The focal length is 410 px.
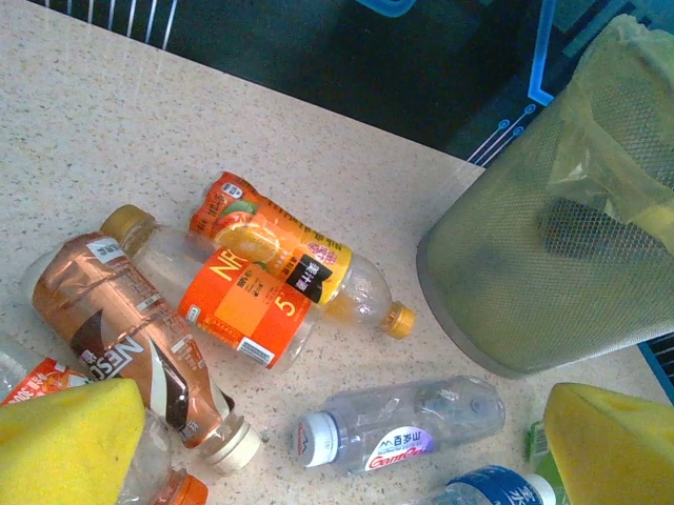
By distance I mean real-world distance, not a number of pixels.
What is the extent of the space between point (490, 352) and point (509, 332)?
0.038 m

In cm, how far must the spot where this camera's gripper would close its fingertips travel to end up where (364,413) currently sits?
20.1

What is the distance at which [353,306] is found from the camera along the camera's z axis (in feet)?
1.107

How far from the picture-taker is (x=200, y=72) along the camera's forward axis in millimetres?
476

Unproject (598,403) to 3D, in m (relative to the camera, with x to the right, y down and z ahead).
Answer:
(0.050, 0.029, 0.077)

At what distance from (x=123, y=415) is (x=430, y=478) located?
0.312 metres

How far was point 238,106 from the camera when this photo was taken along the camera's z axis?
0.475 meters

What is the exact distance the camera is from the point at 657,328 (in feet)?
1.022

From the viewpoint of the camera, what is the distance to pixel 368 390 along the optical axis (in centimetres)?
29.8

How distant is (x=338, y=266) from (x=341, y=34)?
318mm

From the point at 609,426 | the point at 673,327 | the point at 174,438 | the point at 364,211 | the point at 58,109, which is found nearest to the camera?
the point at 609,426

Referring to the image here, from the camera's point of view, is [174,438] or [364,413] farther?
[364,413]

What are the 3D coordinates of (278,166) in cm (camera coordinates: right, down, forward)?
(-6.4, -9.4, 45.2)

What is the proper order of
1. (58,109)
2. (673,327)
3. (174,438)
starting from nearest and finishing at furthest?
1. (174,438)
2. (673,327)
3. (58,109)

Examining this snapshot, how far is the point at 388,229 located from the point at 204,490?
0.336 m

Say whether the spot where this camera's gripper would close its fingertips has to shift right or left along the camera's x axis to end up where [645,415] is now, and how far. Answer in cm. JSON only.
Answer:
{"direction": "right", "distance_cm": 5.4}

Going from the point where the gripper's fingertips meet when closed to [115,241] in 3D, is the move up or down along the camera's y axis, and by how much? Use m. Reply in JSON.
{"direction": "up", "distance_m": 0.041}

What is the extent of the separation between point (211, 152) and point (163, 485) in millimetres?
302

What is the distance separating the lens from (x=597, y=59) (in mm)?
308

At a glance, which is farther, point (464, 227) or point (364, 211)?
point (364, 211)

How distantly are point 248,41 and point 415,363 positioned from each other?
40.4cm

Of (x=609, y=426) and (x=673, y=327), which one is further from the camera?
(x=673, y=327)

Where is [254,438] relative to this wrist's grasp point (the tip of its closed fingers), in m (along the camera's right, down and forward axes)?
(-0.052, 0.081, 0.159)

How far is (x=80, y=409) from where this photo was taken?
0.241 ft

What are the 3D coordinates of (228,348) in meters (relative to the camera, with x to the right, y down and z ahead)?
(-0.082, 0.073, 0.307)

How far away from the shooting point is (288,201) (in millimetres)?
429

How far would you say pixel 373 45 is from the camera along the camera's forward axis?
1.669 feet
